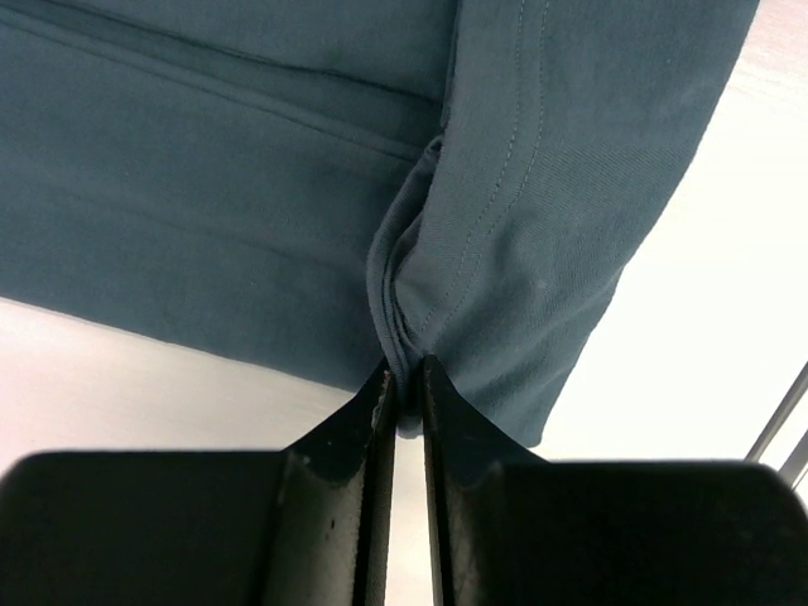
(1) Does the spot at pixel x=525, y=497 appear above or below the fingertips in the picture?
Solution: Below
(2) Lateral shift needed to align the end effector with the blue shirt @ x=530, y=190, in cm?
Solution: 3.4 cm to the right
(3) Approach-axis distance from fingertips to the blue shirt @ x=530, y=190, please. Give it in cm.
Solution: Approximately 2.8 cm
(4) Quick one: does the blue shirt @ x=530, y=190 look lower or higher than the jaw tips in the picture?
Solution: Higher
